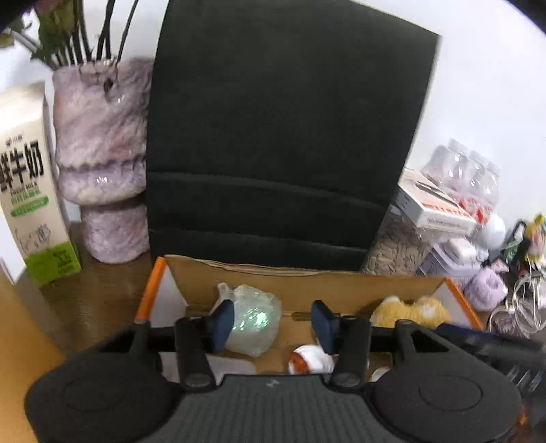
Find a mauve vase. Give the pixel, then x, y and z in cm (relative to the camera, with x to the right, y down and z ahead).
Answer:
(102,164), at (-15.9, -7.7, 19.0)

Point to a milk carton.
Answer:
(31, 184)

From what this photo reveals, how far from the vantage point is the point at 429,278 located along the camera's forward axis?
253mm

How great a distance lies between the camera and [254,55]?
16.0 cm

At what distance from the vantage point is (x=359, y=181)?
23.2 centimetres

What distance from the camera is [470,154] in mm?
317

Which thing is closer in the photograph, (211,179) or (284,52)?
(284,52)

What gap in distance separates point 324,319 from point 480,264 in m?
0.392

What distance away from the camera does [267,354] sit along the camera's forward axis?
0.218 meters

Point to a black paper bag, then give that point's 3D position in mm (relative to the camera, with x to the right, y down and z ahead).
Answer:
(280,136), at (6, -94, 204)

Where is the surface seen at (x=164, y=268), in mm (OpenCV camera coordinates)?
(-91, 19, 201)

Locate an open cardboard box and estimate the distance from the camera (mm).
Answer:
(341, 288), 237 mm

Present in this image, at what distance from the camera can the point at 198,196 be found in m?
0.231

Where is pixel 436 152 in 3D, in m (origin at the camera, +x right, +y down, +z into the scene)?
(0.257, -0.148, 0.319)

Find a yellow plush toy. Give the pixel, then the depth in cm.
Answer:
(410, 308), 23.2 cm

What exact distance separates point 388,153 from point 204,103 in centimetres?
17.3

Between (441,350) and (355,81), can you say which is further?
(355,81)

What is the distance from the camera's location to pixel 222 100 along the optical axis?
7.12 inches

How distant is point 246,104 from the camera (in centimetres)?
18.5

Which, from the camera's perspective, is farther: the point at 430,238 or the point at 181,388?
the point at 430,238

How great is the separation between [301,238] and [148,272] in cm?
18.4

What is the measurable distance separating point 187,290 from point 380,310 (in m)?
0.191
